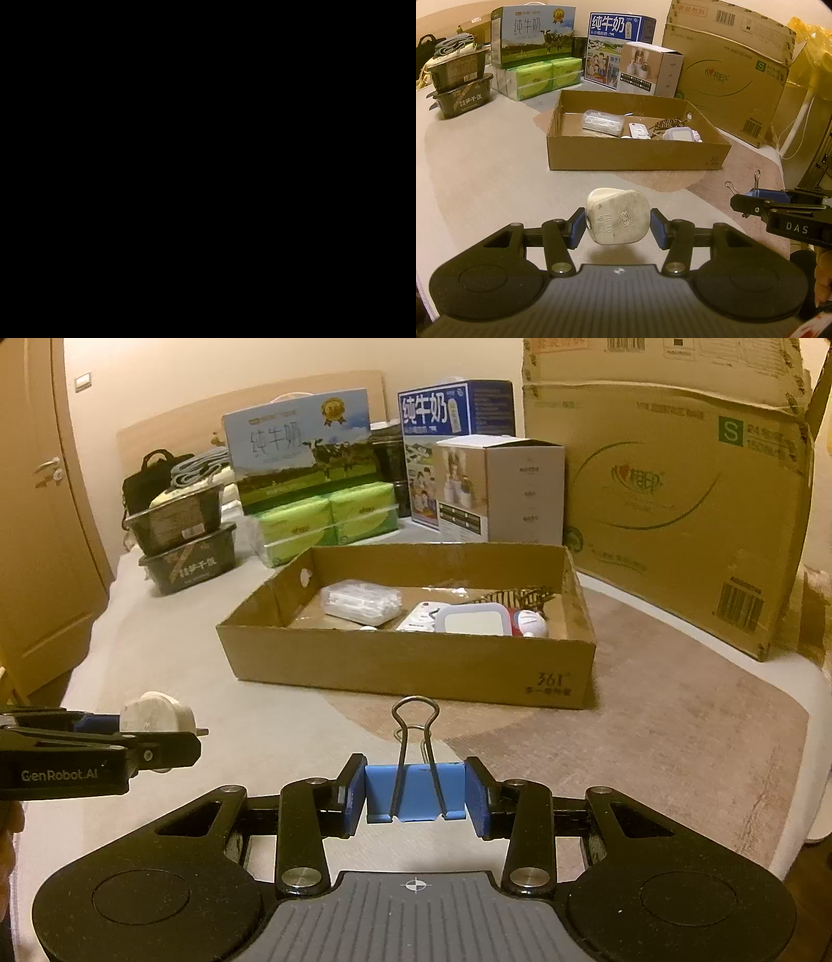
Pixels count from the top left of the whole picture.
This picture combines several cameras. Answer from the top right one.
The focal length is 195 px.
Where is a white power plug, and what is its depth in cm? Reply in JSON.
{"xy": [617, 215], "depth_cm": 13.8}
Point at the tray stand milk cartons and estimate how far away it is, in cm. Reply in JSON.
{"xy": [532, 34], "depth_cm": 45.3}
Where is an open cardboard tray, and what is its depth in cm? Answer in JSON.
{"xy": [637, 159], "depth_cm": 31.4}
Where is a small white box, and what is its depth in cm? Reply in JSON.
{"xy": [649, 69], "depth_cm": 45.4}
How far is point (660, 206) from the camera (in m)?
0.28
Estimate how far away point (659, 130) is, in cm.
46.0
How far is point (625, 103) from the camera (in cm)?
47.0
